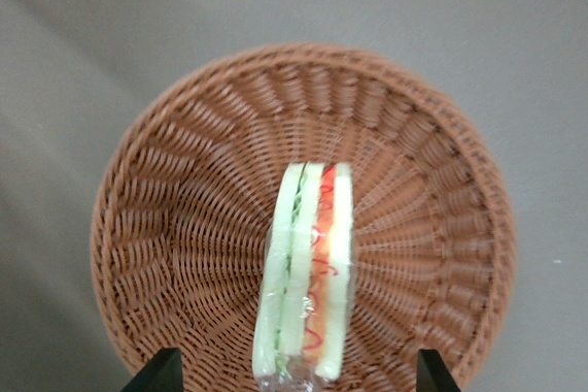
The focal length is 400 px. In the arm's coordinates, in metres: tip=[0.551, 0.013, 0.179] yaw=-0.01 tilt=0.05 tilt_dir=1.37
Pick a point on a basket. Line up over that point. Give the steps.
Basket: pixel (184, 211)
Spot straight below the gripper: (309, 307)
Gap right in the image ≈ -0.101 m
Gap up in the image ≈ 0.047 m
Image right, in the arm's axes = (cos(yaw), sin(yaw)) = (cos(-0.01), sin(-0.01)) = (1.000, -0.010)
Image up, in the arm's axes = (-sin(yaw), cos(yaw)) = (0.010, 1.000)
Move = gap right × image right + gap up × image up = -0.101 × (1.000, -0.010) + 0.047 × (0.010, 1.000) = (-0.101, 0.048) m
Target = tip + move = (0.551, 0.013) + (-0.101, 0.048) = (0.450, 0.061) m
Length of the move = √((-0.101)² + 0.048²) = 0.112 m
Lined up before moving (within 0.02 m)? 0.112 ≥ 0.02, so no
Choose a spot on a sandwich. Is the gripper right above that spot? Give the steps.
Sandwich: pixel (309, 273)
Spot straight below the gripper: (309, 307)
Gap right in the image ≈ 0.000 m
Gap up in the image ≈ 0.016 m
Image right, in the arm's axes = (cos(yaw), sin(yaw)) = (cos(-0.01), sin(-0.01)) = (1.000, -0.010)
Image up, in the arm's axes = (-sin(yaw), cos(yaw)) = (0.010, 1.000)
Move = gap right × image right + gap up × image up = 0.000 × (1.000, -0.010) + 0.016 × (0.010, 1.000) = (0.000, 0.016) m
Target = tip + move = (0.551, 0.013) + (0.000, 0.016) = (0.551, 0.029) m
Length of the move = √(0.000² + 0.016²) = 0.016 m
Lined up (within 0.02 m)? 0.016 < 0.02, so yes
